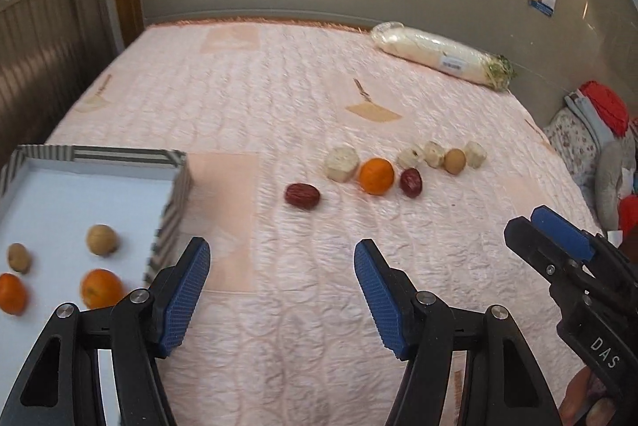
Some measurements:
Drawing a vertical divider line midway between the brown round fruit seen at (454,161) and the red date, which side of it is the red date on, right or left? left
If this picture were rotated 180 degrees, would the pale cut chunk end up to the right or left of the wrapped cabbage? right
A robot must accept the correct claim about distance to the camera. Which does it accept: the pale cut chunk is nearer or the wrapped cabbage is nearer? the pale cut chunk is nearer
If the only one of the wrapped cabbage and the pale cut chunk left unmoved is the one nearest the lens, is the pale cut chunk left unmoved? yes
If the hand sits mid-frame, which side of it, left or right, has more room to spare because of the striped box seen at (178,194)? right
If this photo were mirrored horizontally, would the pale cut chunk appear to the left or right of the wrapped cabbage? right
